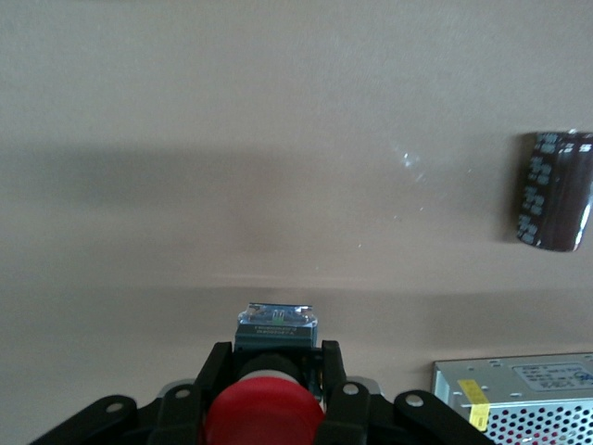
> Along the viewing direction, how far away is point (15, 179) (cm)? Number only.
18.8
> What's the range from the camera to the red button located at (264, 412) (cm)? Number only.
10.5
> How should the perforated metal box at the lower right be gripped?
Firmly, by its solid edges
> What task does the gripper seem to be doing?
Picking up or placing an electrical part
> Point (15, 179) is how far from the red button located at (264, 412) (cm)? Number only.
18.1
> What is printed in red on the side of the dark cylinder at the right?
The printing on the dark cylinder is white or pale, not red.
